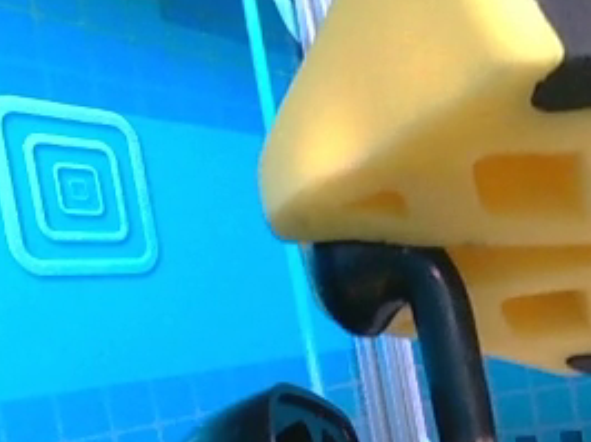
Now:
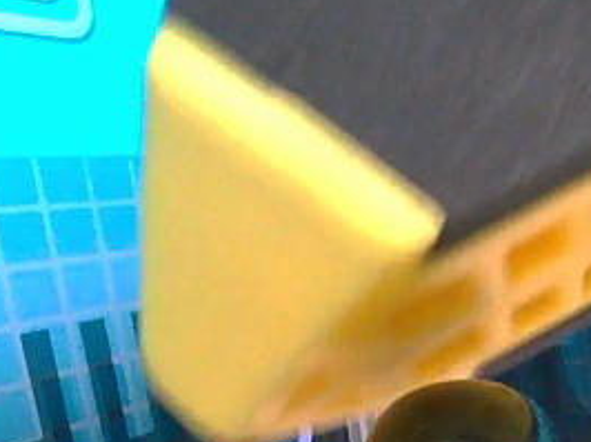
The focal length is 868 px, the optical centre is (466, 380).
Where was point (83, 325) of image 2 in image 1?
out of view
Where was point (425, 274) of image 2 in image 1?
moved
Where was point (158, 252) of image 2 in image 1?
moved
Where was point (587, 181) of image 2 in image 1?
moved
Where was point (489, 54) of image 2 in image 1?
moved
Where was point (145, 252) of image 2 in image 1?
moved
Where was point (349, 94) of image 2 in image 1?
moved
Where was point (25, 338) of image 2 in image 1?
out of view
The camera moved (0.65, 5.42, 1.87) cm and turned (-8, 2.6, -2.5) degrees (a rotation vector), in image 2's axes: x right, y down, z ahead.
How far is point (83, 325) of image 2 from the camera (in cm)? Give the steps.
In image 1: out of view, so can't triangulate
Estimated depth ≈ 56.6 cm
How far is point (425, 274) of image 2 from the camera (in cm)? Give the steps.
In image 1: it moved, so can't triangulate
Estimated depth ≈ 7.5 cm
